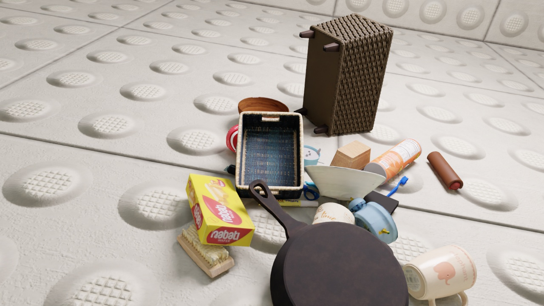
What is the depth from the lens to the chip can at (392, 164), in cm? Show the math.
Opposite edges: (375, 173), (417, 141)
Physical size across the view ≈ 13.9 cm
Size in pixels = √((417 - 375)² + (173 - 141)²) = 53 px
Focal length ≈ 390 px
Depth = focal length · physical size / size in pixels = 390 · 13.9 / 53 = 102.3 cm
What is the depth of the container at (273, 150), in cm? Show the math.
Opposite edges: (276, 111), (276, 198)
Physical size across the view ≈ 19.4 cm
Size in pixels = 198 - 111 = 87 px
Depth = focal length · physical size / size in pixels = 390 · 19.4 / 87 = 87.0 cm
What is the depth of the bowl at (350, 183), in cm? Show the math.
Opposite edges: (304, 168), (384, 180)
Physical size across the view ≈ 17.5 cm
Size in pixels = √((384 - 304)² + (180 - 168)²) = 81 px
Depth = focal length · physical size / size in pixels = 390 · 17.5 / 81 = 84.3 cm
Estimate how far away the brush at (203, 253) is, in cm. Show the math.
Opposite edges: (183, 228), (226, 271)
Physical size across the view ≈ 10.7 cm
Size in pixels = √((226 - 183)² + (271 - 228)²) = 61 px
Depth = focal length · physical size / size in pixels = 390 · 10.7 / 61 = 68.4 cm
